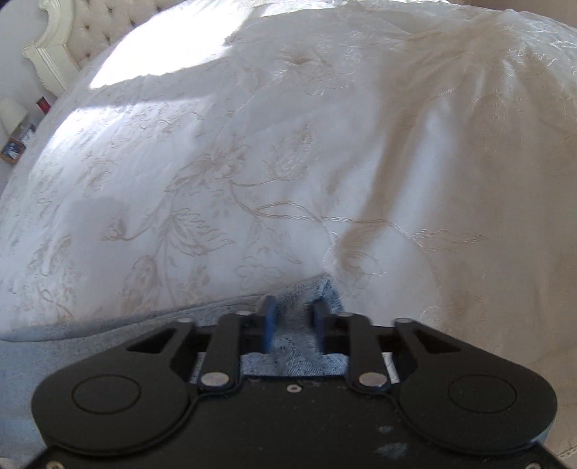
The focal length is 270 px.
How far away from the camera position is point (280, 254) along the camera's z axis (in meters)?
0.202

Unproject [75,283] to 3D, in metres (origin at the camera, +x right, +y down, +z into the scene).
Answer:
(-0.265, 0.052, 0.239)

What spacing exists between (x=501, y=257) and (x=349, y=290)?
11.0 centimetres

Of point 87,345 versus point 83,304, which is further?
point 83,304

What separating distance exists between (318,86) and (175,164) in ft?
0.608

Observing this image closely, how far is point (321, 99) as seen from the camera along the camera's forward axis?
0.257 metres

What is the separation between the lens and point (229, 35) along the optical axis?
19.07 inches

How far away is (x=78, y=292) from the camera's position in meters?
0.233

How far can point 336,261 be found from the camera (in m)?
0.189

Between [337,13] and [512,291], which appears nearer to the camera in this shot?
[512,291]

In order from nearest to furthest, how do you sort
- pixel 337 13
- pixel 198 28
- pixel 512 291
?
pixel 512 291 < pixel 337 13 < pixel 198 28

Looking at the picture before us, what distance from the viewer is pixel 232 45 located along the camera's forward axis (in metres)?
0.432

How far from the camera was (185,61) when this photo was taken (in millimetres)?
462

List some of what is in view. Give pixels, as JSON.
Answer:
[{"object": "tufted headboard", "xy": [89, 21]}]

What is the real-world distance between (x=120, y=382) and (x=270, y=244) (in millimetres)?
164

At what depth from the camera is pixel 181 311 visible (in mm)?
198

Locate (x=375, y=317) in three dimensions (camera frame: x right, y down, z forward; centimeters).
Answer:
(5.3, 5.3, 17.0)

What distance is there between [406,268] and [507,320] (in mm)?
81
